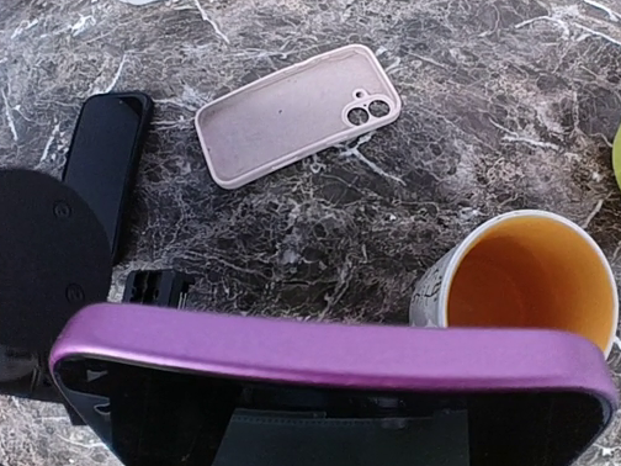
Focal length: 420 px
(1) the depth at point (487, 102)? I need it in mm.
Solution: 304 mm
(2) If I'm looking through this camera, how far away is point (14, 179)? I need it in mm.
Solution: 103 mm
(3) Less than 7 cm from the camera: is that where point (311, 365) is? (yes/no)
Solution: Yes
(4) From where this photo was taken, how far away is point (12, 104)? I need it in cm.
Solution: 36.9 cm
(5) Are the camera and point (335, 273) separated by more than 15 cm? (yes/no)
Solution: Yes
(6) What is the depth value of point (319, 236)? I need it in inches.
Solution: 11.7 in
